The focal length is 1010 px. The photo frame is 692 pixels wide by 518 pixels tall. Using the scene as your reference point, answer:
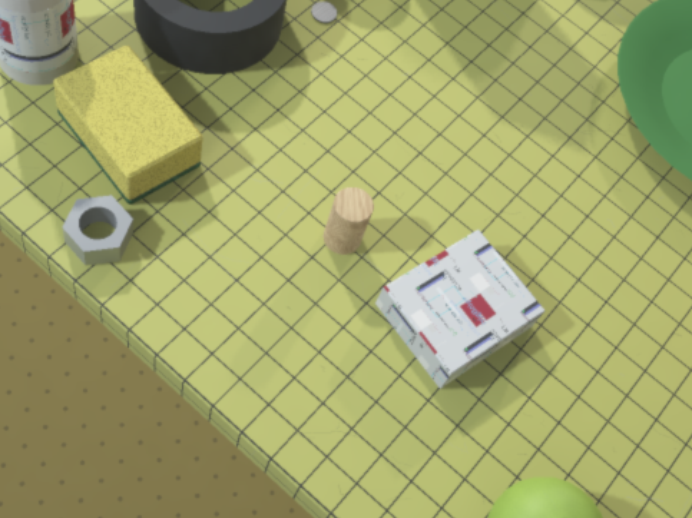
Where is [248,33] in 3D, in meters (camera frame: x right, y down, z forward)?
(-0.069, -0.160, 0.709)

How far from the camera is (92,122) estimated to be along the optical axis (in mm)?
659

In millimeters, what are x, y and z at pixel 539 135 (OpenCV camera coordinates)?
(148, -95, 765)

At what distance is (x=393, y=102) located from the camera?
756mm

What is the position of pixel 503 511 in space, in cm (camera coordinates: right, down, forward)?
(9.0, 14.4, 57.8)

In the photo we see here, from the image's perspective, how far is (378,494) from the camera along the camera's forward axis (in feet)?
2.030

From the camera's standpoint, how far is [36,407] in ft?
4.333

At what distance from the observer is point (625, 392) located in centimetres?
67.9

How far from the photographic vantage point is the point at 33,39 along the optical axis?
2.180ft

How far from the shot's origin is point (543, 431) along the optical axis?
65.6cm

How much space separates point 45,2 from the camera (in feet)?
2.094

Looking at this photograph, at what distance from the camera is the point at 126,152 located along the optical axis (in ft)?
2.143
